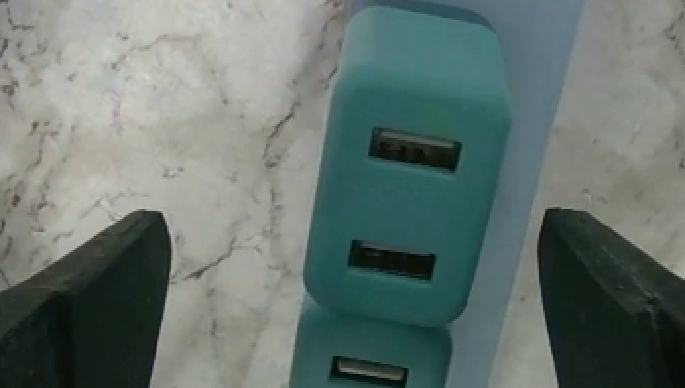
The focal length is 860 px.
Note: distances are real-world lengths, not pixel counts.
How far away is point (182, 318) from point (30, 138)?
6.0 centimetres

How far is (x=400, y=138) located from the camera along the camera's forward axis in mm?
125

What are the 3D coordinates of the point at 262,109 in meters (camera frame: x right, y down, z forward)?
(-0.019, -0.020, 0.203)

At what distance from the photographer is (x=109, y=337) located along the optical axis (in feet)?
0.393

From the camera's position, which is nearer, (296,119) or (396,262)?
(396,262)

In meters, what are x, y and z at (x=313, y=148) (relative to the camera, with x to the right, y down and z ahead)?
(-0.007, -0.011, 0.206)

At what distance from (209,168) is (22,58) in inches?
2.01

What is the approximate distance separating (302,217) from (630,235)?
0.264 ft

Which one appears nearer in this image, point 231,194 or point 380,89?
point 380,89

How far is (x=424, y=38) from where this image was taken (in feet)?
0.452

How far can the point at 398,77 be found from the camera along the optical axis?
12.2 centimetres

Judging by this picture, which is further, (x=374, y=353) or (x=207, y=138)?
(x=207, y=138)

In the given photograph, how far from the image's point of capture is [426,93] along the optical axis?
12.2 cm

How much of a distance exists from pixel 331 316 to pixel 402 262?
0.015 meters

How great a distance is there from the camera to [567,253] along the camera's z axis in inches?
5.02

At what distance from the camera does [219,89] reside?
0.203 meters

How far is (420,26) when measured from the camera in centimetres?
14.2

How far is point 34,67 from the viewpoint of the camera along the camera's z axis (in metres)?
0.206

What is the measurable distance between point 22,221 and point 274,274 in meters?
0.066

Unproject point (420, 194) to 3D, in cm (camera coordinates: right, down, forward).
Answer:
(1.2, 0.0, 12.7)

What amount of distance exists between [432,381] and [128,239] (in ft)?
0.175
